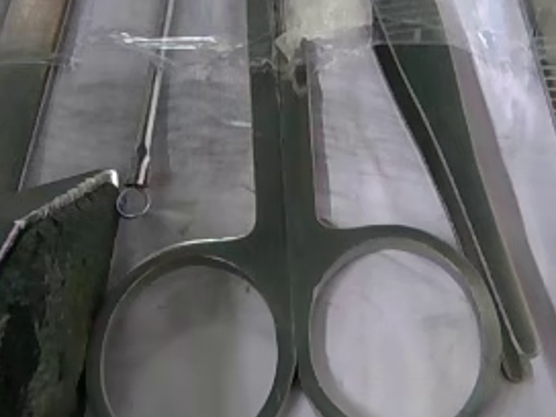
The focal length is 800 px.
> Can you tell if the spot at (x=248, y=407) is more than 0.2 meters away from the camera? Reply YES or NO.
NO
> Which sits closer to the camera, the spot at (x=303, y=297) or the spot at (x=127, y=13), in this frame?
spot at (x=303, y=297)
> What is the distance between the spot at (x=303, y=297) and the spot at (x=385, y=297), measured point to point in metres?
0.010
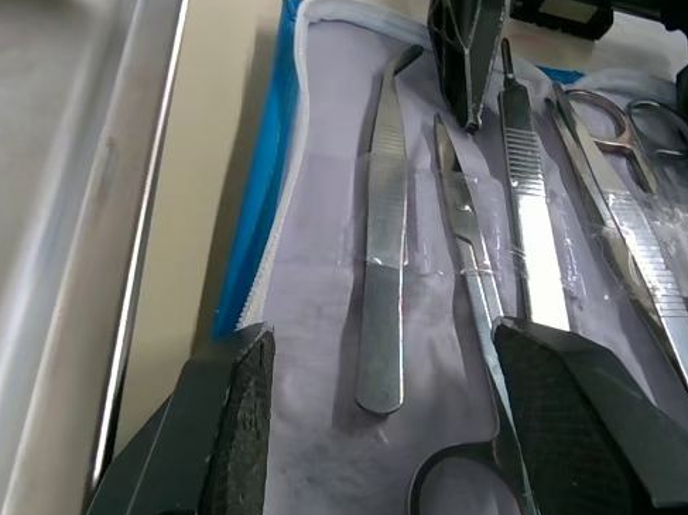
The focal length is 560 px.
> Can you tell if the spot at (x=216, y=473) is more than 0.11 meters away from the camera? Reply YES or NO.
NO
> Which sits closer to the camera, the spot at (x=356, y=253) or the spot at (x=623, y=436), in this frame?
spot at (x=623, y=436)
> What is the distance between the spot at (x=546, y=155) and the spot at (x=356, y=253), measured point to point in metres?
0.069
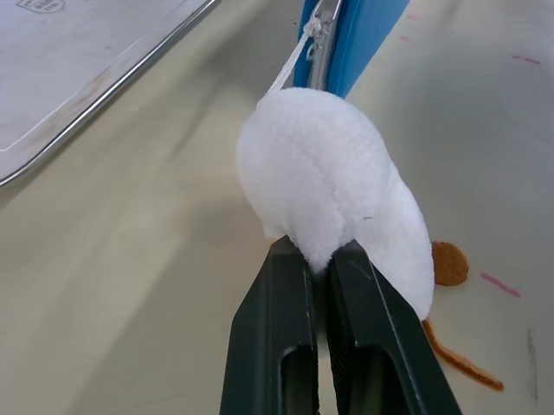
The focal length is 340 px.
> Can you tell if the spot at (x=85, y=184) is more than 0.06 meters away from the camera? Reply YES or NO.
YES
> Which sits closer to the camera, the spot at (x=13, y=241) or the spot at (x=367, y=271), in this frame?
spot at (x=367, y=271)
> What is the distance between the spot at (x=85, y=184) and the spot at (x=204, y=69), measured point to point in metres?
0.097
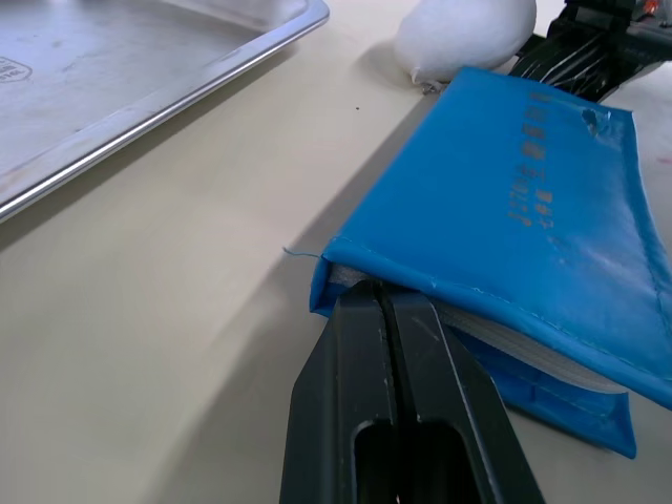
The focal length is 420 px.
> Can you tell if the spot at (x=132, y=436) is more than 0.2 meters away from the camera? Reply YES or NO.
NO
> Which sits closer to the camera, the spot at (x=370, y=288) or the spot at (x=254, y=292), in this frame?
spot at (x=370, y=288)
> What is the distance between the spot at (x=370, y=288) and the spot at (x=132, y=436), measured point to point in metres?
0.061
